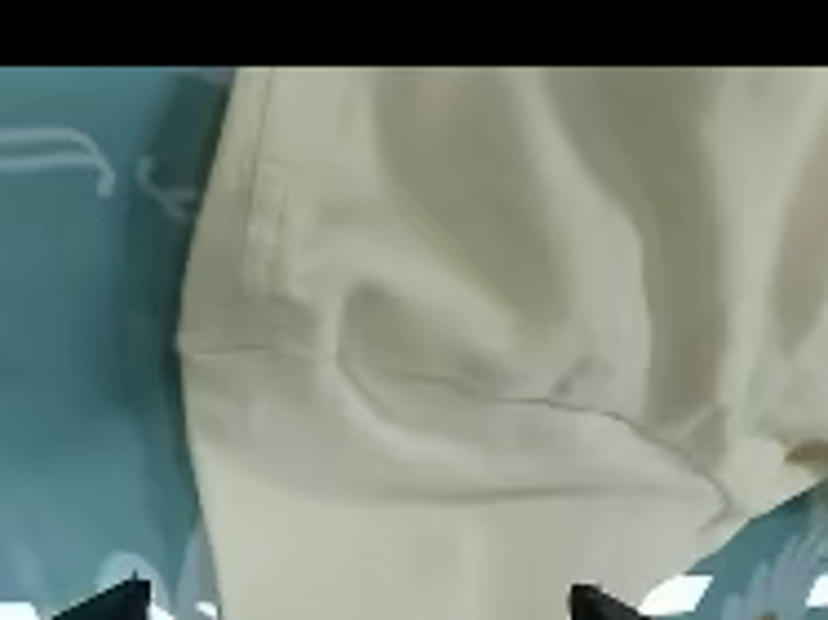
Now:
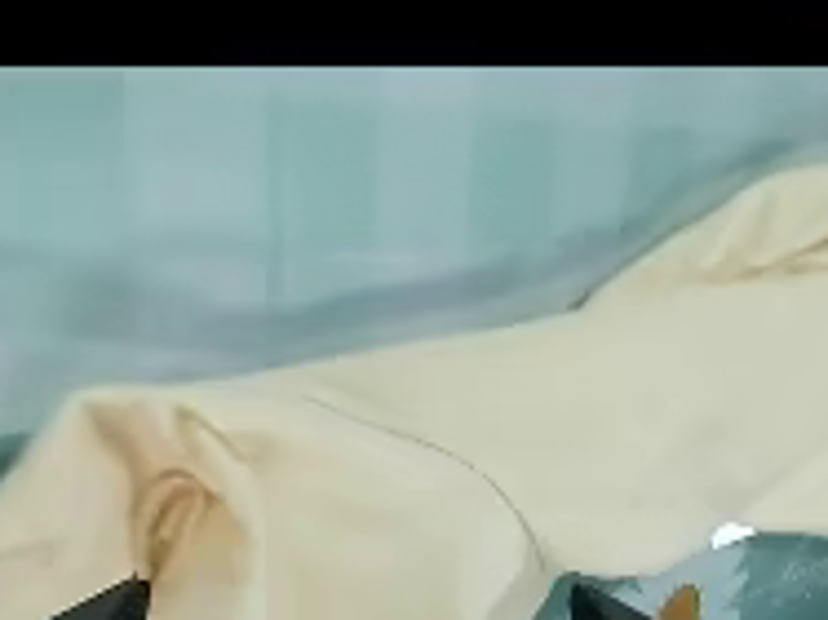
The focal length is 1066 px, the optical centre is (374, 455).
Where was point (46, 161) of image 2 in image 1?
out of view
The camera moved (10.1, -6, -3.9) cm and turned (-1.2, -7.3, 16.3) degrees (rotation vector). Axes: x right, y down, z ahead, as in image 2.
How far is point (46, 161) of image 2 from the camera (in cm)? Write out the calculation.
In image 1: out of view, so can't triangulate
Depth ≈ 23.6 cm
